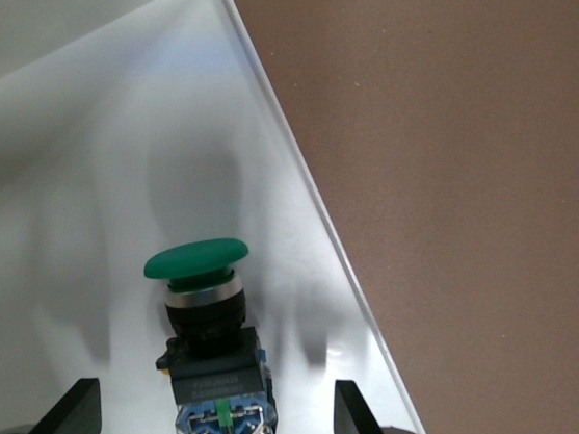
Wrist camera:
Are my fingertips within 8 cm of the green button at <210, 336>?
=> yep
